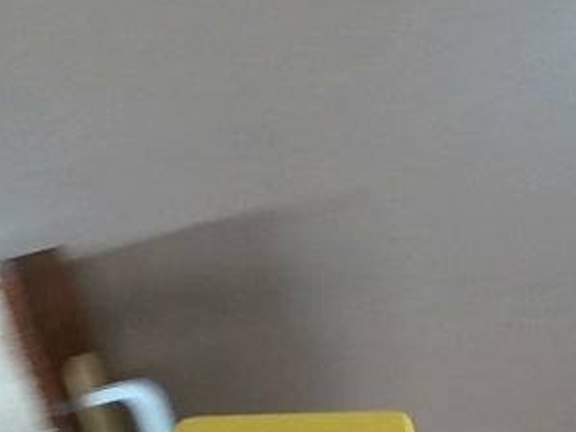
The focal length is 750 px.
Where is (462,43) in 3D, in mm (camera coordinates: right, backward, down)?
(114, -492, -111)

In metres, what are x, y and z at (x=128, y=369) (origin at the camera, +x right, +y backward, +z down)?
(-0.113, -0.538, 0.110)

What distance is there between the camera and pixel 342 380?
20.47 inches

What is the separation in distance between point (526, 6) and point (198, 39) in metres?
0.214

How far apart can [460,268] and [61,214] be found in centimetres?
27.8

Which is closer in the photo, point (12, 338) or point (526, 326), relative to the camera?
point (12, 338)

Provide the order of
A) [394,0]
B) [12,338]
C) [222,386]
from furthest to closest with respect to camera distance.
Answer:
[222,386], [394,0], [12,338]

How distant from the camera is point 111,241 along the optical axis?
0.532m

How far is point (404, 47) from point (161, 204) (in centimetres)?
19.4

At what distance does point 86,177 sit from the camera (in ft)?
1.739

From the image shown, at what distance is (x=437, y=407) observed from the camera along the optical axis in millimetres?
513

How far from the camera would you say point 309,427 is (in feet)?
0.492

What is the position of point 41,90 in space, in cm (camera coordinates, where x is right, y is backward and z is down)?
(-16.5, -52.9, -8.4)

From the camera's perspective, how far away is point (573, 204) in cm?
49.1

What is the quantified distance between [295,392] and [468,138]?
21.2 cm

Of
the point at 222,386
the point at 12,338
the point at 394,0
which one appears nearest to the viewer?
the point at 12,338

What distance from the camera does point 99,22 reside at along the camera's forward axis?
20.49 inches

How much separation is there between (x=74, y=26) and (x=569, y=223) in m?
0.355

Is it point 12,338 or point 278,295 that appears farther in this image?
point 278,295

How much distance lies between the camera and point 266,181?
0.515 metres

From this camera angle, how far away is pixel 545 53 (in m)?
0.486

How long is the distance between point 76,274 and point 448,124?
27.6 cm
